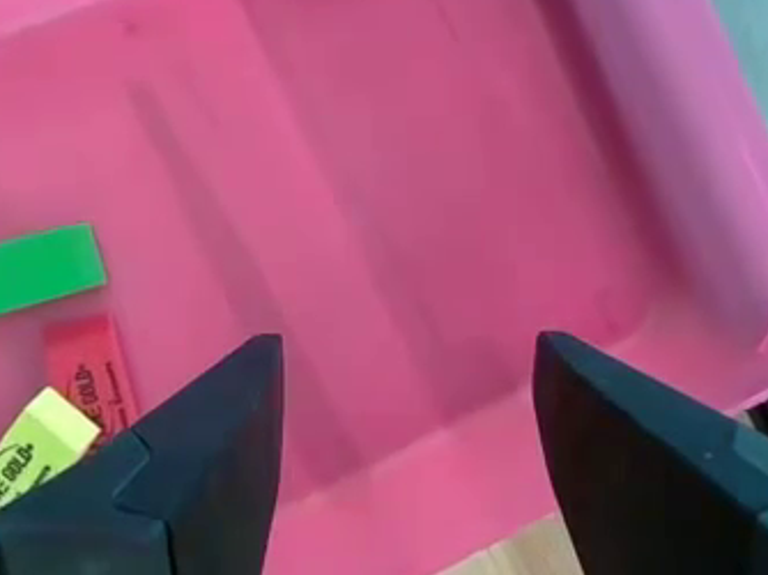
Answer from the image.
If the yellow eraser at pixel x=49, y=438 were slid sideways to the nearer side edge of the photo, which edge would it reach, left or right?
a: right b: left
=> b
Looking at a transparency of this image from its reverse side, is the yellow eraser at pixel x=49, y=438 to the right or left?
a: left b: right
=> b
